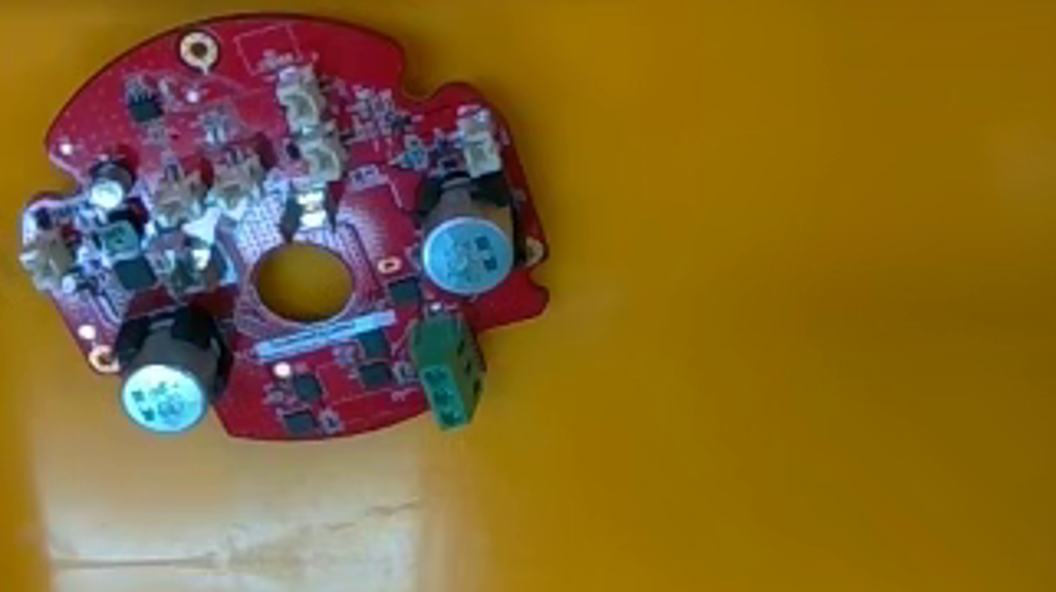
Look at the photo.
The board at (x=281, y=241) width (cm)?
I'd estimate 9.6 cm.

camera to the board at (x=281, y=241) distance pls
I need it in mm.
The board at (x=281, y=241) sits about 236 mm away.

